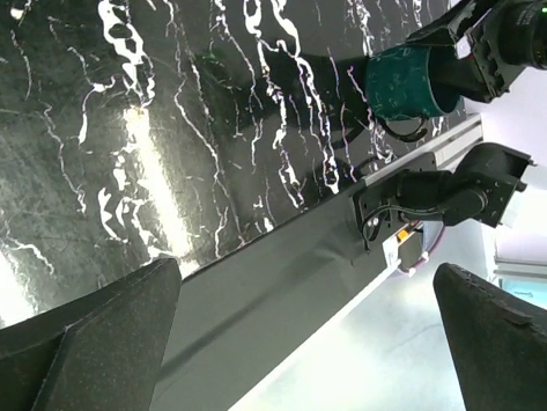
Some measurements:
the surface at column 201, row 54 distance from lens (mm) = 367
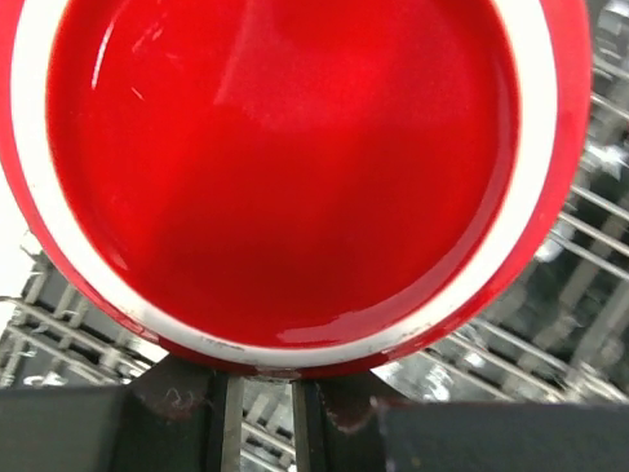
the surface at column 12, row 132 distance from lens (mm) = 71
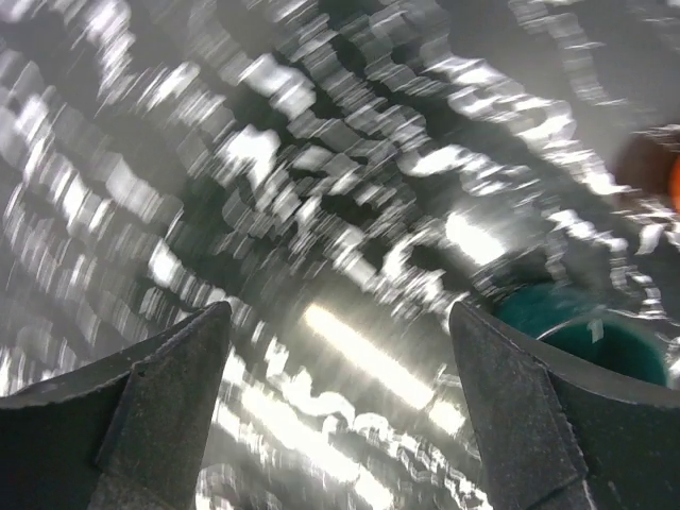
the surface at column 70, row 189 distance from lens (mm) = 351
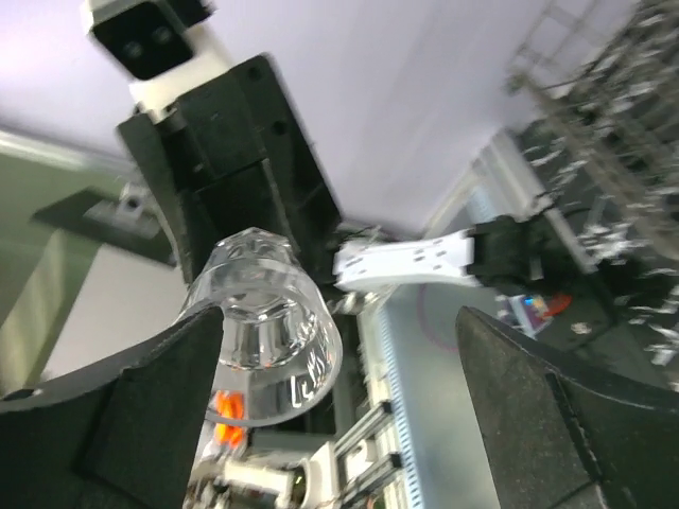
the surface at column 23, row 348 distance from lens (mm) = 3732
